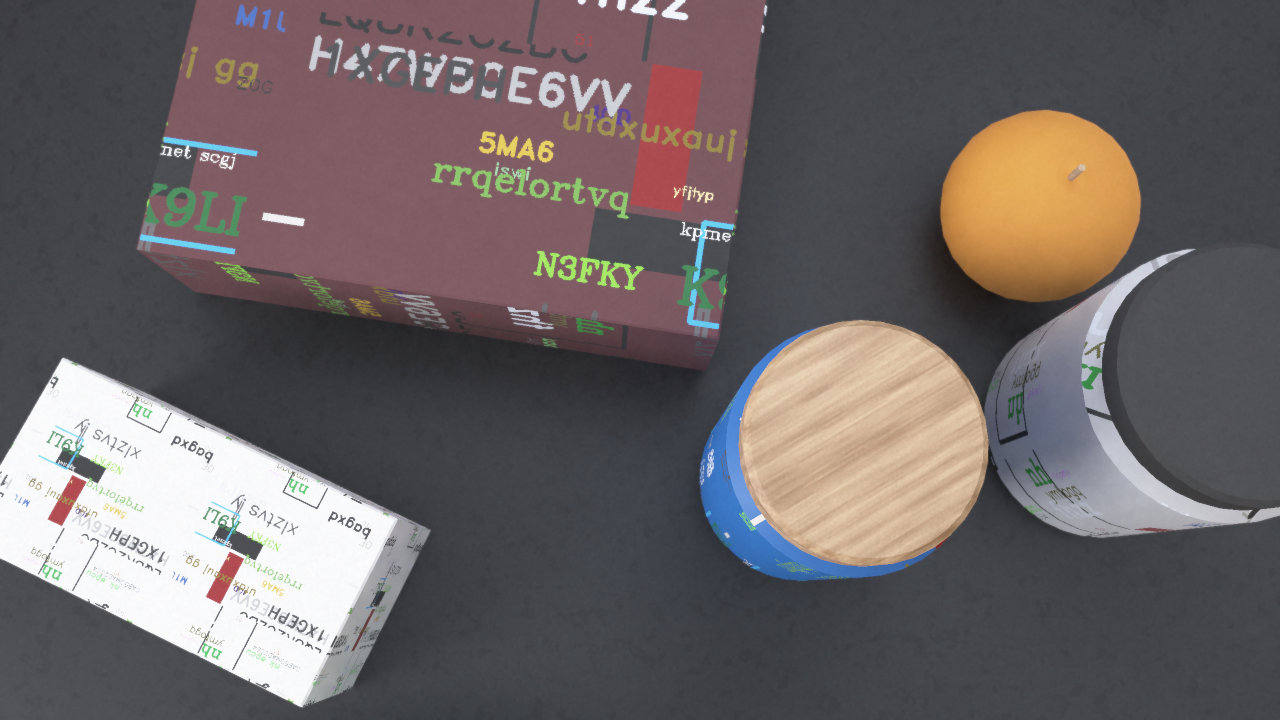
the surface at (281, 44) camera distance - 42.8 cm
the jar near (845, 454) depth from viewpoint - 33.3 cm
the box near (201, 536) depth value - 38.2 cm
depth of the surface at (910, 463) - 33.3 cm
